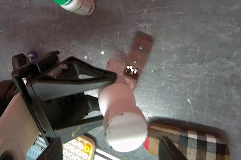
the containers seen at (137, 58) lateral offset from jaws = 0.066 meters right.
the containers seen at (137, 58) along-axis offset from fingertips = 0.226 meters.
